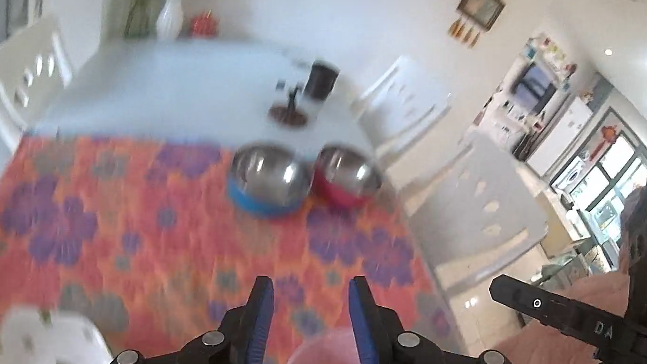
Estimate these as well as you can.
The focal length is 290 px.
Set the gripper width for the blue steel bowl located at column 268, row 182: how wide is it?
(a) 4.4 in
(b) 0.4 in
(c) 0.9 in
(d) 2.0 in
a

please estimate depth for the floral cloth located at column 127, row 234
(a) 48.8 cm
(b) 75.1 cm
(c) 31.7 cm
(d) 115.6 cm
c

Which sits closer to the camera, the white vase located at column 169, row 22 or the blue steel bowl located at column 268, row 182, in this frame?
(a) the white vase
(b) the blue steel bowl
b

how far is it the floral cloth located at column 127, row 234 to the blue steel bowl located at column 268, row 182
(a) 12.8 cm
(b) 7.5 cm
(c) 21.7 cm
c

